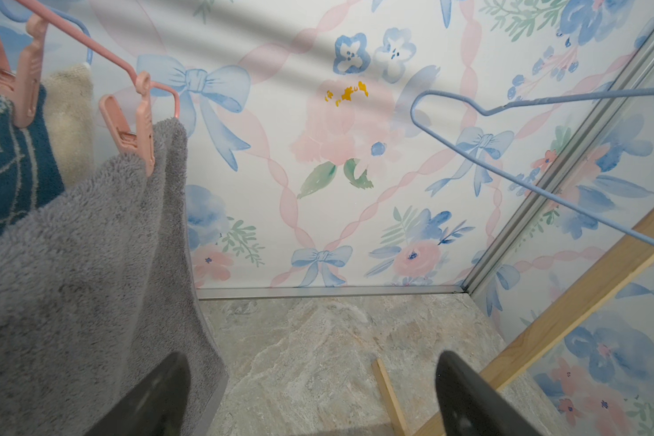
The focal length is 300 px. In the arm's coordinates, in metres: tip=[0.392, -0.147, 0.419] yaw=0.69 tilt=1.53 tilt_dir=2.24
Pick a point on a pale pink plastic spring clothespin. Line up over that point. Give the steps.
Pale pink plastic spring clothespin: pixel (17, 85)
Where the gripper would land: below the picture
Offset right in the picture ≈ -0.184 m
Offset up in the picture ≈ 0.126 m
Picture right, in the arm's axes = (cos(yaw), sin(yaw)) = (cos(0.69), sin(0.69)) = (0.771, 0.637)
Picture up, in the arm's axes = (-sin(yaw), cos(yaw)) = (-0.637, 0.771)
Move = offset right × picture right + offset up × picture up = -0.184 × (0.771, 0.637) + 0.126 × (-0.637, 0.771) = (-0.222, -0.020) m
Goal = tip + move = (0.392, -0.147) + (-0.222, -0.020) = (0.170, -0.167) m
Distance to move = √((-0.222)² + (-0.020)²) = 0.223 m
Lined up before the move (within 0.02 m)? 0.223 ≥ 0.02, so no
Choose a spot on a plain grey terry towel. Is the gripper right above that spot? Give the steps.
Plain grey terry towel: pixel (29, 339)
Where the gripper would land: below the picture
Offset right in the picture ≈ -0.116 m
Offset up in the picture ≈ 0.031 m
Picture right, in the arm's axes = (cos(yaw), sin(yaw)) = (cos(0.69), sin(0.69)) = (0.771, 0.637)
Picture up, in the arm's axes = (-sin(yaw), cos(yaw)) = (-0.637, 0.771)
Move = offset right × picture right + offset up × picture up = -0.116 × (0.771, 0.637) + 0.031 × (-0.637, 0.771) = (-0.109, -0.050) m
Goal = tip + move = (0.392, -0.147) + (-0.109, -0.050) = (0.283, -0.197) m
Distance to move = √((-0.109)² + (-0.050)²) = 0.120 m
Lined up (within 0.02 m)? 0.120 ≥ 0.02, so no
